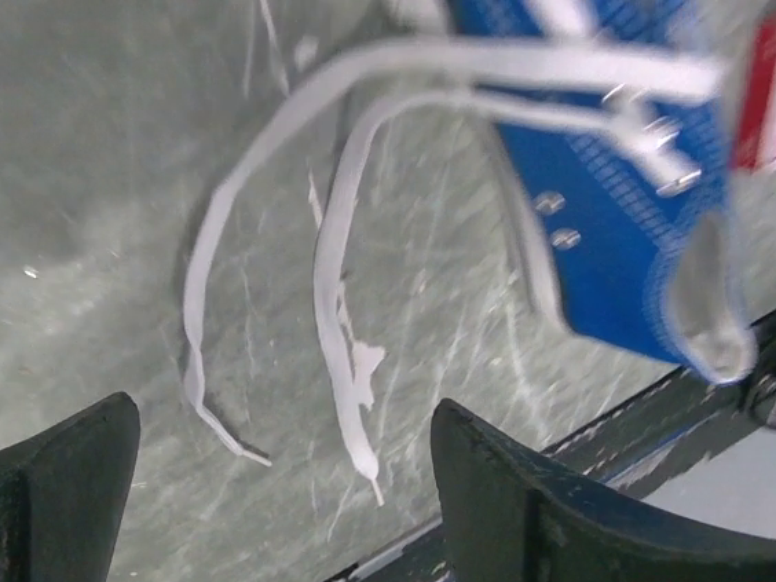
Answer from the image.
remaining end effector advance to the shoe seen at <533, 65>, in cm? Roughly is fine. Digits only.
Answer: 8
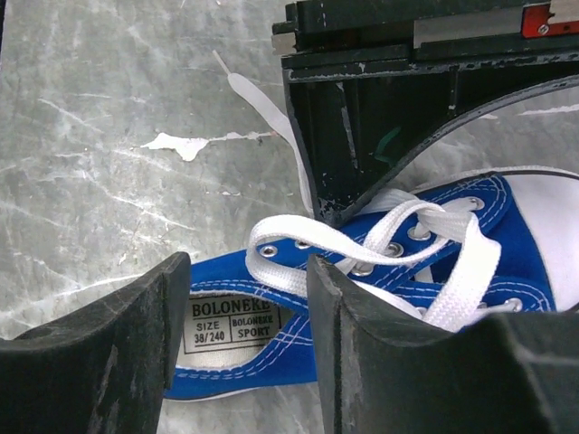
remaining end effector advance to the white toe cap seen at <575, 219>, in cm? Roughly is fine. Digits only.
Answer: 3
